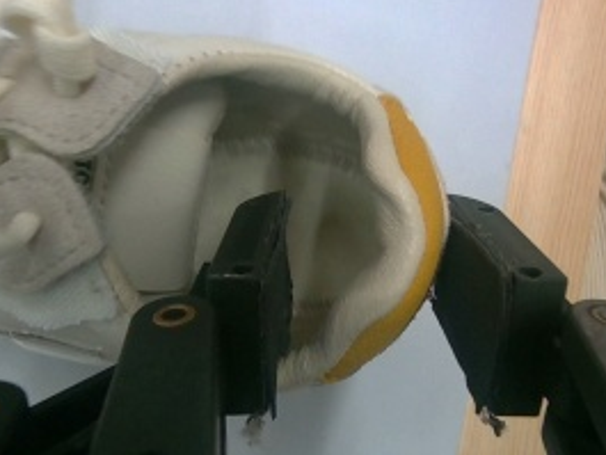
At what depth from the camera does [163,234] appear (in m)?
0.099

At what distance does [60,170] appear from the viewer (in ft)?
0.256

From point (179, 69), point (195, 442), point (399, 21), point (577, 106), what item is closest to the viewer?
point (195, 442)

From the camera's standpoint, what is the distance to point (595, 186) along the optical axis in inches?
6.72

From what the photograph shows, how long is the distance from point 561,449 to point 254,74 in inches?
2.88

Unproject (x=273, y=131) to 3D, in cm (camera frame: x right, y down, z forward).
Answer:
(-0.6, -2.1, 10.6)

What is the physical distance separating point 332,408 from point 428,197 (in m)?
0.090

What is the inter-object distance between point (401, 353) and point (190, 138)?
9.0 centimetres

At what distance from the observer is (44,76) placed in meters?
0.082

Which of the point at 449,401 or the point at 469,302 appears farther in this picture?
the point at 449,401

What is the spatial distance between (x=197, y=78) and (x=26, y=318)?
0.052 meters

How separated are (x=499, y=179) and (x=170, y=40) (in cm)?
10.4

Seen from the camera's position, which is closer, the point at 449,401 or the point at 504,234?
the point at 504,234

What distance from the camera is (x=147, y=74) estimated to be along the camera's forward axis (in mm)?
80

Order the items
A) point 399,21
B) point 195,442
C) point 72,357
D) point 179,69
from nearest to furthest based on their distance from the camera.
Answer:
point 195,442 → point 179,69 → point 72,357 → point 399,21

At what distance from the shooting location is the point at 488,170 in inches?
5.78

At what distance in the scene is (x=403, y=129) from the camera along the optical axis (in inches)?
3.00

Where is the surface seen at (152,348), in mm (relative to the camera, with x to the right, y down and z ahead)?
(-19, 15, 64)

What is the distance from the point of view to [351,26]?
0.483ft

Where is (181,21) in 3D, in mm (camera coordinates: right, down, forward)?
(-35, -60, 145)

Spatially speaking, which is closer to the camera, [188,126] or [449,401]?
[188,126]

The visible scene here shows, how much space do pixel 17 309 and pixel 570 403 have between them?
0.090 metres

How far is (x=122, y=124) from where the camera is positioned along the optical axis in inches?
3.15
